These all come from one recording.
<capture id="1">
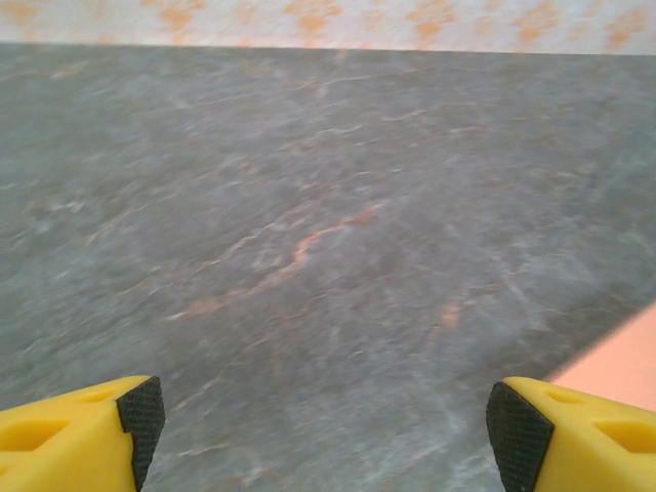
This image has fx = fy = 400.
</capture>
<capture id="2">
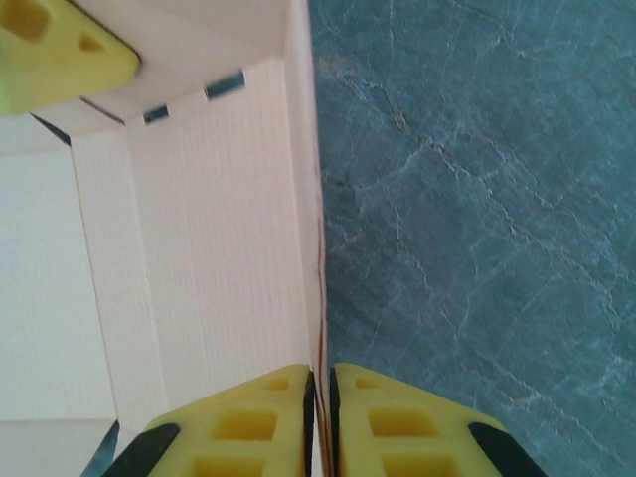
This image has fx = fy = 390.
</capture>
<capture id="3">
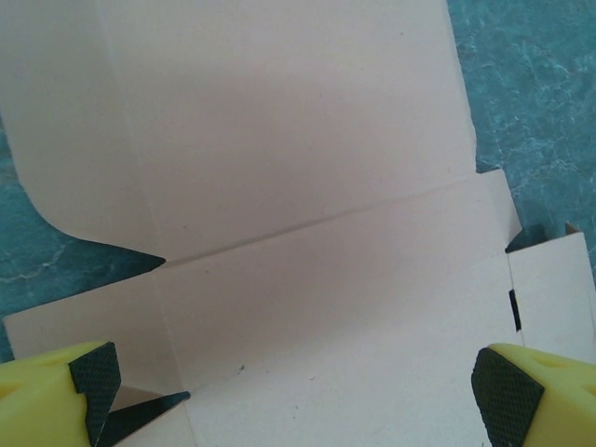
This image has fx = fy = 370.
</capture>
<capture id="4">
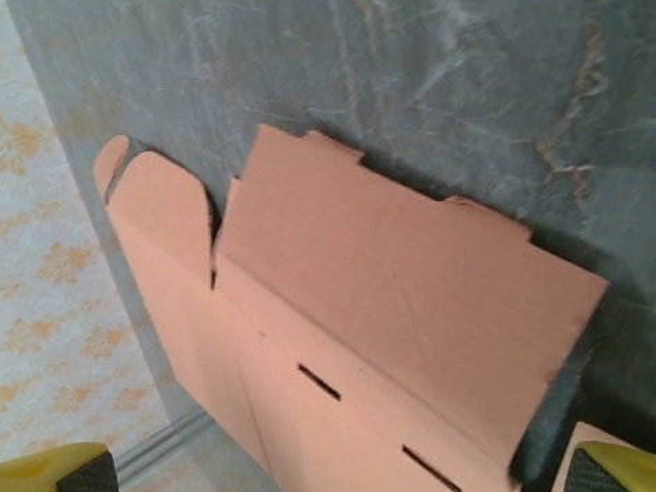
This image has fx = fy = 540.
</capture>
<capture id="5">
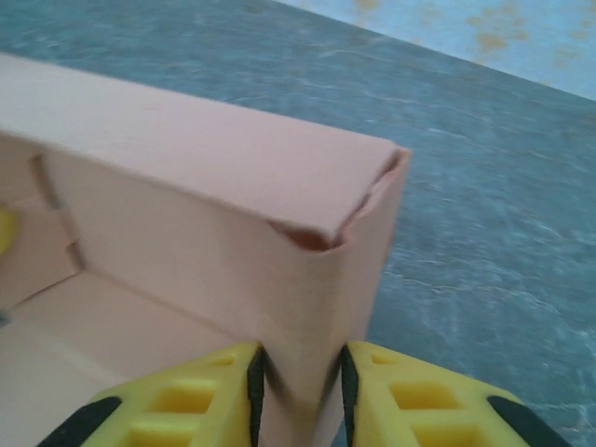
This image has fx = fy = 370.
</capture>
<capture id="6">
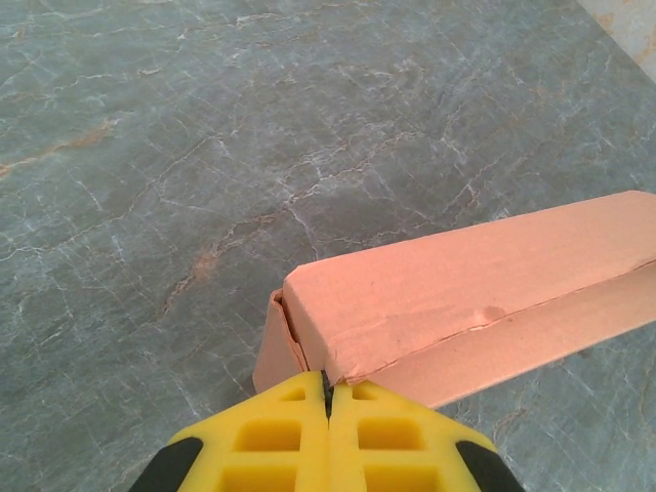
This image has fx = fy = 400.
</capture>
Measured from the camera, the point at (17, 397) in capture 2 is 19.9 cm away.
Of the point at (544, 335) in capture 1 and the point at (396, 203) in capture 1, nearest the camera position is the point at (544, 335) in capture 1.
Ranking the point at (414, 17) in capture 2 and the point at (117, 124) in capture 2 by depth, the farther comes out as the point at (414, 17) in capture 2.
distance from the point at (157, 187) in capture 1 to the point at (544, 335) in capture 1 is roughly 30.2 cm
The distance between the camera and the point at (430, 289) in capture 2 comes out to 19.5 cm.
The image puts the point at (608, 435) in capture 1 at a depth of 7.0 cm.
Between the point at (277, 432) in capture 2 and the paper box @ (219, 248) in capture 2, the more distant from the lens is the paper box @ (219, 248) in capture 2.
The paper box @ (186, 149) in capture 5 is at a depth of 9.2 cm.
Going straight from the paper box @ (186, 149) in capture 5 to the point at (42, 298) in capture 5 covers 13.7 cm.
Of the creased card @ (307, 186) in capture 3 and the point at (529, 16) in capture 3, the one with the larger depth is the point at (529, 16) in capture 3.
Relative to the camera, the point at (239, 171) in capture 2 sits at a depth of 14.7 cm.
